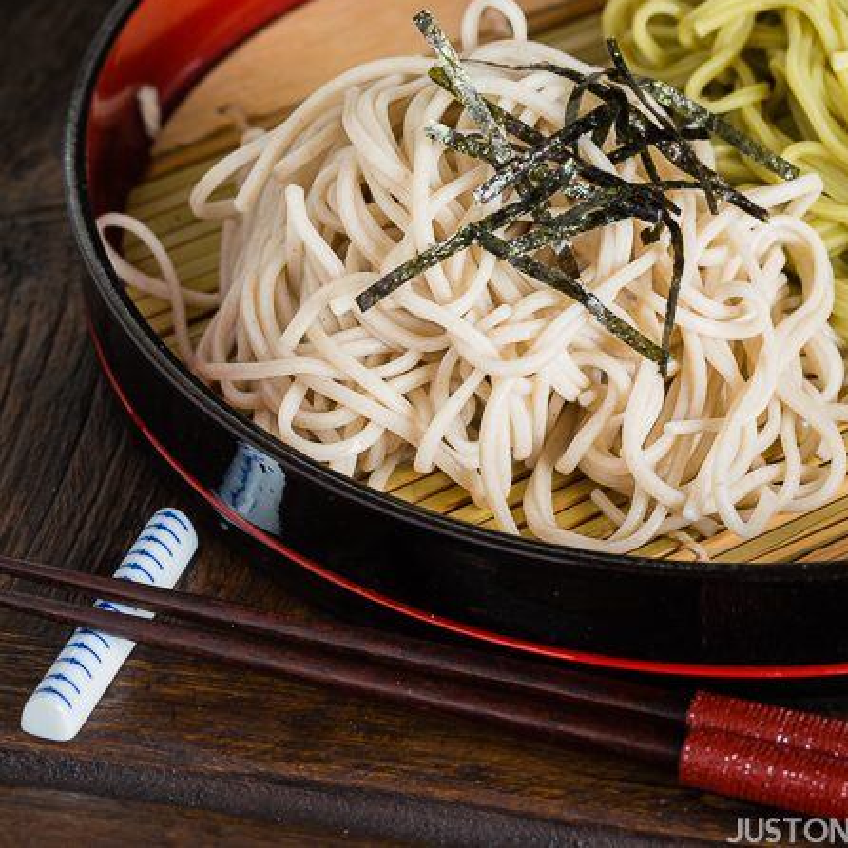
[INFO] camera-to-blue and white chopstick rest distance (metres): 0.494
